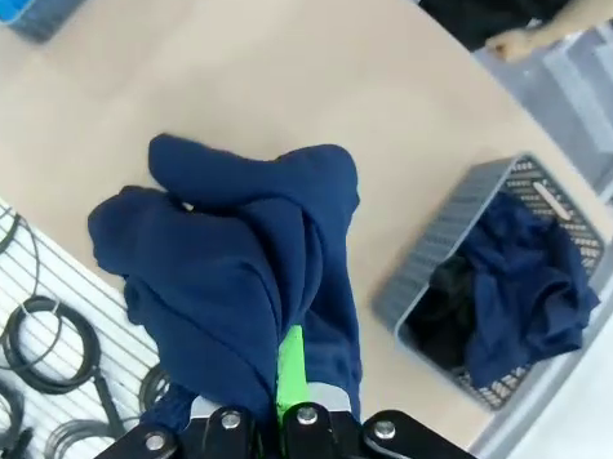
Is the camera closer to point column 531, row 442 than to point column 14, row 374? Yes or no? no
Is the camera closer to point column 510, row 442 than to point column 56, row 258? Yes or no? no
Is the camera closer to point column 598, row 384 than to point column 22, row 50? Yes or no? no
